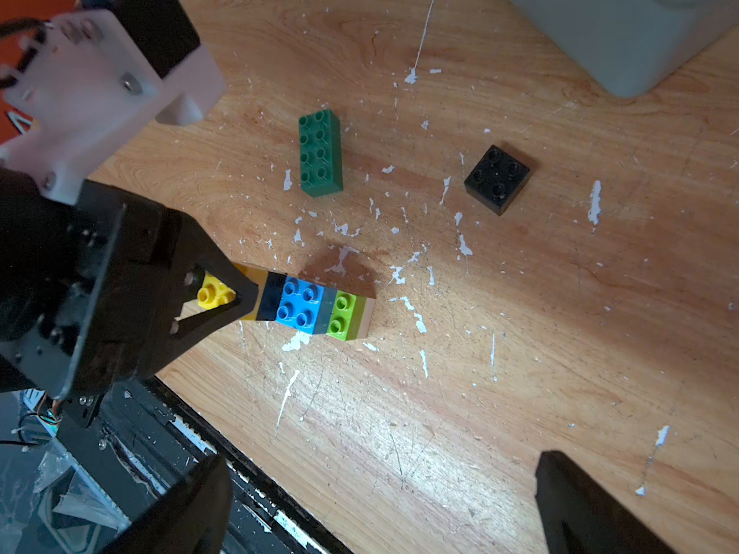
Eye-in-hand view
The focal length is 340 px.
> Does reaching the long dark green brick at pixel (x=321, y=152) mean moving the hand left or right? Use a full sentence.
With respect to the fingers, the long dark green brick at pixel (x=321, y=152) is located on the left.
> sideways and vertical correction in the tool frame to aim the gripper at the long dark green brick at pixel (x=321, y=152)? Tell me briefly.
It's 5.5 cm to the left and 5.1 cm up.
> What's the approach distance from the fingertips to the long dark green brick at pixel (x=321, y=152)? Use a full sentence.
Depth-wise, along the approach, the long dark green brick at pixel (x=321, y=152) lies in front of the fingers by 23.7 cm.
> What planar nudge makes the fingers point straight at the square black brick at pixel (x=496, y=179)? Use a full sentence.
Aligning the claw with the square black brick at pixel (x=496, y=179) in the gripper's own frame takes 7.6 cm to the right and 4.2 cm up.
